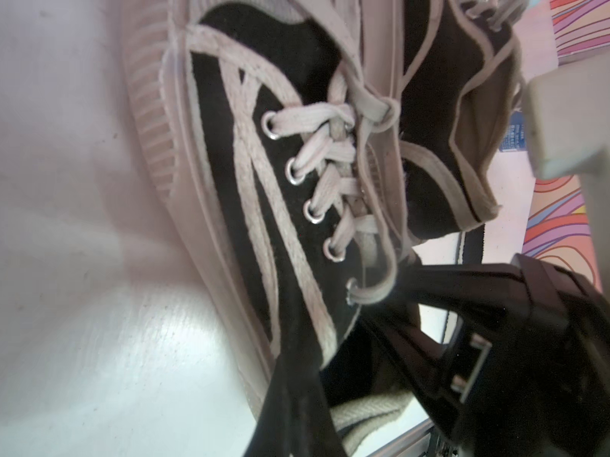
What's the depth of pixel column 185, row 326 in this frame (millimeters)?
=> 123 mm
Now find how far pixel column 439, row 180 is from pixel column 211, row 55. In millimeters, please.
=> 116 mm
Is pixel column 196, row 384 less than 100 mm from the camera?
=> no
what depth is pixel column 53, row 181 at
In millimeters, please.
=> 83 mm
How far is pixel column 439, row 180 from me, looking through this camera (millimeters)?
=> 135 mm
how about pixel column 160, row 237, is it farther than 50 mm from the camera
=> yes
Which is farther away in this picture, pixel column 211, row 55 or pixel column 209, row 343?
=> pixel column 209, row 343
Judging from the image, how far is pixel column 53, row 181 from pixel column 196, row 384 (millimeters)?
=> 108 mm
